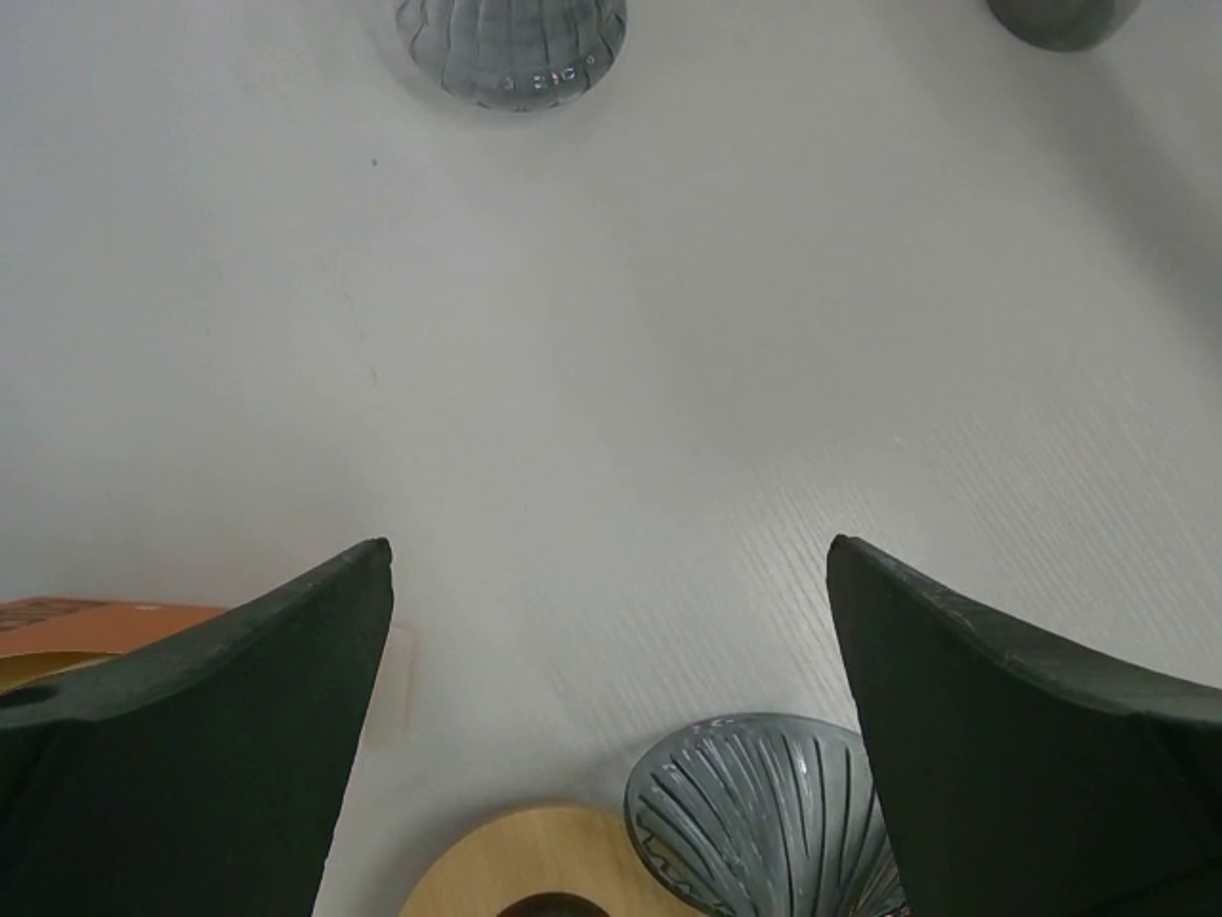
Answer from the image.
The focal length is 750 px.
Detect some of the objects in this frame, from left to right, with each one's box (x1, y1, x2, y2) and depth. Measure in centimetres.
1. orange cardboard box: [0, 596, 225, 693], 21.3 cm
2. ribbed glass cup: [397, 0, 626, 111], 32.5 cm
3. round wooden lid: [401, 806, 697, 917], 27.7 cm

